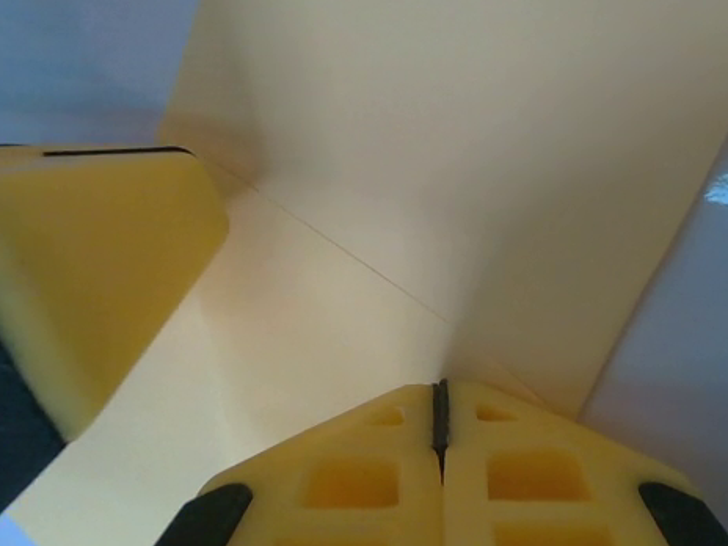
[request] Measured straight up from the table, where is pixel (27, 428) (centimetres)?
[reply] Around 4.6 cm.
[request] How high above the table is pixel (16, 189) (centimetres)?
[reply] Around 4.5 cm.
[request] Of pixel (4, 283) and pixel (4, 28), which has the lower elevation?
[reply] Pixel (4, 28).
